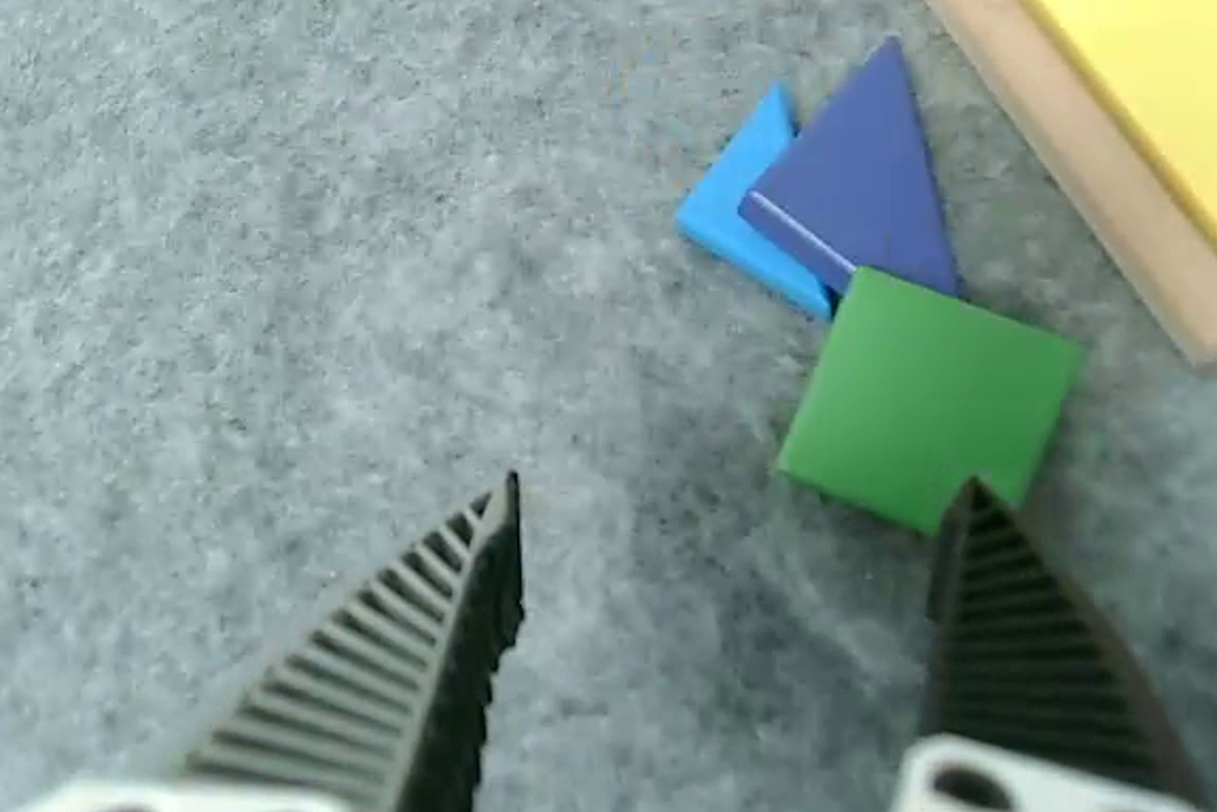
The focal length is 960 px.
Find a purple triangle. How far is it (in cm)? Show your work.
Position in the image: (857, 183)
Edges: (739, 210), (929, 165)
Span in pixels = √((929 - 739)² + (210 - 165)²) = 195 px
Real span ≈ 3.0 cm
Depth = focal length · real span / span in pixels = 960 · 3.0 / 195 = 14.8 cm
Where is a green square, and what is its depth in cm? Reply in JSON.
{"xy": [929, 395], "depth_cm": 13.0}
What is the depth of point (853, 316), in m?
0.13
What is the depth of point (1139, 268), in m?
0.14
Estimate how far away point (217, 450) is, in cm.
18.5
